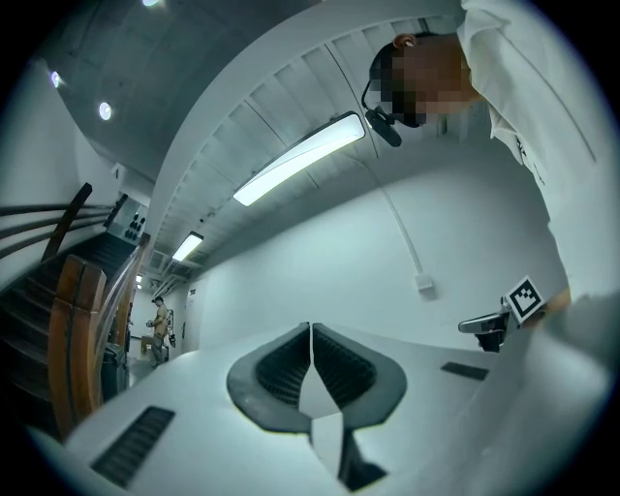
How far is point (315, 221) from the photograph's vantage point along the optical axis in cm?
150.4

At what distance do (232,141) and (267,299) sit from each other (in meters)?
1.626

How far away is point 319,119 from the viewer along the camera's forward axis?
1.026m

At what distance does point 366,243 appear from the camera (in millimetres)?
1091

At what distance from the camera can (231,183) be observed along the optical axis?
5.073 feet

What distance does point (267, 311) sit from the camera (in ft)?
4.581

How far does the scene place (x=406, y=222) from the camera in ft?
3.166

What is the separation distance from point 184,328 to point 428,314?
4.268 meters

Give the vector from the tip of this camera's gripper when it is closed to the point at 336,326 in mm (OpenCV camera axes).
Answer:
(195, 500, 859)

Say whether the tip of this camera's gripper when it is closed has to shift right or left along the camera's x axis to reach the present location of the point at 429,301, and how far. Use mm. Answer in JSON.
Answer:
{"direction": "right", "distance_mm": 720}

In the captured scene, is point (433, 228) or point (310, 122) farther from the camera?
point (310, 122)

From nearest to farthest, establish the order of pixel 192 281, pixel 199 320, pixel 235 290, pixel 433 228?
pixel 433 228 → pixel 235 290 → pixel 199 320 → pixel 192 281

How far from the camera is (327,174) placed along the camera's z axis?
5.076 ft

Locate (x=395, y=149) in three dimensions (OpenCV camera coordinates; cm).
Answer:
(93.0, -106.8, 124.4)

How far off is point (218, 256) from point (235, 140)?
87.24 inches

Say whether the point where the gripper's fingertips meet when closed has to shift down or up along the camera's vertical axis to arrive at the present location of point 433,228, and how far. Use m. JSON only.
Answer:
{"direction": "up", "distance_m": 0.205}

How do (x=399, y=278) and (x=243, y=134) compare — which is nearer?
(x=399, y=278)

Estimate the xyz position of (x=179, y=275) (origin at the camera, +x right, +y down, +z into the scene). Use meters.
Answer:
(-3.641, 0.733, 3.336)

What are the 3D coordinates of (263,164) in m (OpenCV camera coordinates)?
(-0.478, -0.906, 1.384)

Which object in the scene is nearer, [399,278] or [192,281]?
[399,278]

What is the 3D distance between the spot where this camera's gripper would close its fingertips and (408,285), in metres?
0.959

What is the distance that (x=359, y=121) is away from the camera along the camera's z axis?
2.472ft

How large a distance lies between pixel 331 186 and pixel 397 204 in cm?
78.3

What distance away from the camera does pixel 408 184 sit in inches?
41.64

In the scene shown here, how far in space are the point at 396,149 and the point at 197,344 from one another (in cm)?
411.8

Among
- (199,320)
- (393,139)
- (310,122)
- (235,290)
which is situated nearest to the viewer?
(393,139)

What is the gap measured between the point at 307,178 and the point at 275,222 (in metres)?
0.705
